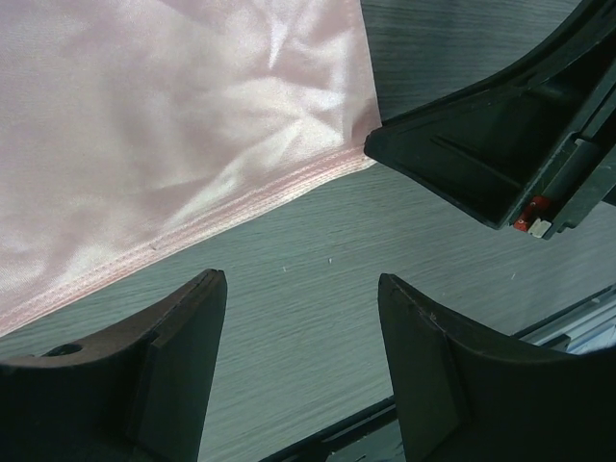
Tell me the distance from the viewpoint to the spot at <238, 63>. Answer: 17.2 cm, roughly.
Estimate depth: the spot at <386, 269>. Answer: Approximately 28.9 cm.
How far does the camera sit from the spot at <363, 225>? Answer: It's about 25.7 cm away.
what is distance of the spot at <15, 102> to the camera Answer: About 13.9 cm from the camera.
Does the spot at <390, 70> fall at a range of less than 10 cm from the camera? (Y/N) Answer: N.
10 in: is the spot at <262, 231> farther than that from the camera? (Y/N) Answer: N.
